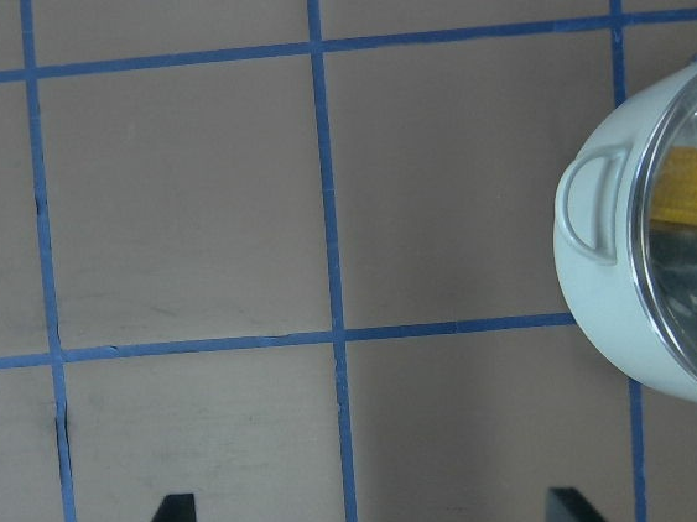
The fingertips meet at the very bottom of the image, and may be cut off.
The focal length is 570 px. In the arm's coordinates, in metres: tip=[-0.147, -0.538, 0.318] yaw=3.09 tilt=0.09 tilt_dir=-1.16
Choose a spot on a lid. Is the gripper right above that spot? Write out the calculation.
Lid: pixel (674, 191)
Spot straight below the gripper: (352, 358)
Offset right in the image ≈ 0.208 m
Offset up in the image ≈ 0.120 m
Image right, in the arm's axes = (cos(yaw), sin(yaw)) = (cos(3.09), sin(3.09)) = (-0.999, 0.052)
Image up, in the arm's axes = (-sin(yaw), cos(yaw)) = (-0.052, -0.999)
Move = offset right · image right + offset up · image up = 0.208 · (-0.999, 0.052) + 0.120 · (-0.052, -0.999) = (-0.214, -0.109) m
Target = tip + move = (-0.147, -0.538) + (-0.214, -0.109) = (-0.361, -0.647) m
Length of the move = √((-0.214)² + (-0.109)²) = 0.240 m
Lined up (within 0.02 m)? 0.240 ≥ 0.02, so no
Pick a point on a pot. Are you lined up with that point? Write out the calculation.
Pot: pixel (635, 192)
Spot straight below the gripper: (352, 358)
Offset right in the image ≈ 0.164 m
Offset up in the image ≈ 0.114 m
Image right, in the arm's axes = (cos(yaw), sin(yaw)) = (cos(3.09), sin(3.09)) = (-0.999, 0.052)
Image up, in the arm's axes = (-sin(yaw), cos(yaw)) = (-0.052, -0.999)
Move = offset right · image right + offset up · image up = 0.164 · (-0.999, 0.052) + 0.114 · (-0.052, -0.999) = (-0.170, -0.105) m
Target = tip + move = (-0.147, -0.538) + (-0.170, -0.105) = (-0.317, -0.643) m
Length of the move = √((-0.170)² + (-0.105)²) = 0.200 m
Lined up (within 0.02 m)? 0.200 ≥ 0.02, so no
